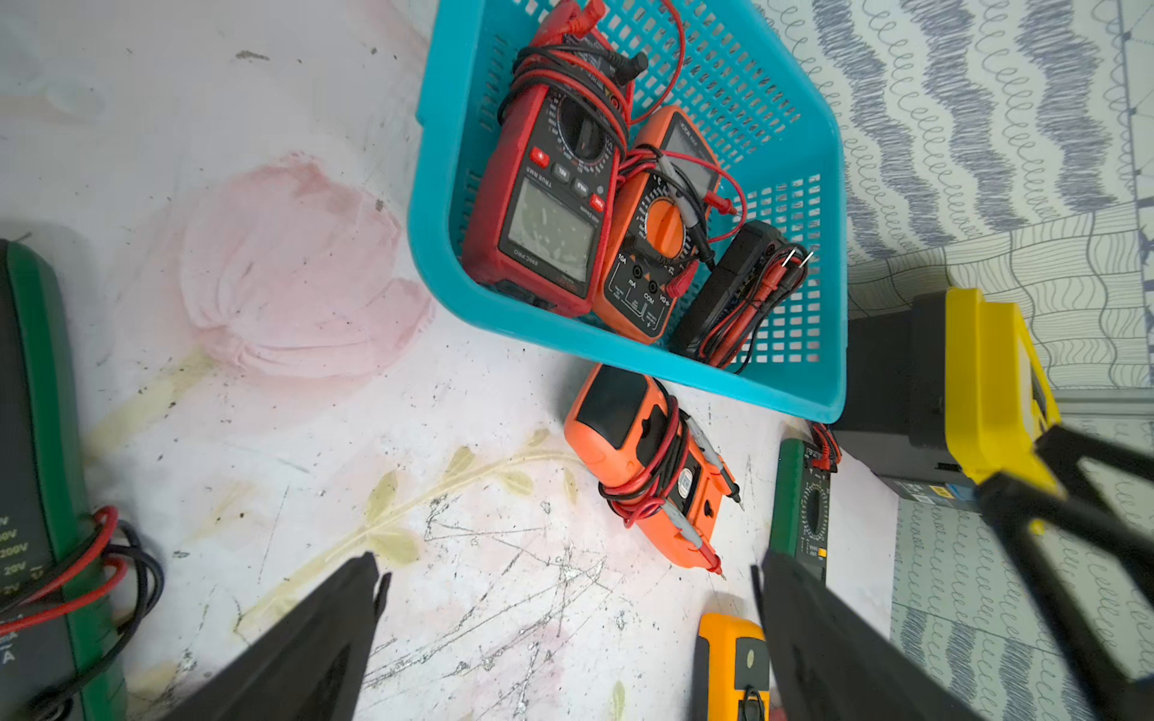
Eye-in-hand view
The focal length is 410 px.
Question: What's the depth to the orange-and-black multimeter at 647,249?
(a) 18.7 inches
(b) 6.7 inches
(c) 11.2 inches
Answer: (c) 11.2 inches

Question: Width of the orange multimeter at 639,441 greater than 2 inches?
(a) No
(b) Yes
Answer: (b) Yes

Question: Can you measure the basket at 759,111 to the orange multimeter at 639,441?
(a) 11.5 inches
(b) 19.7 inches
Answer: (a) 11.5 inches

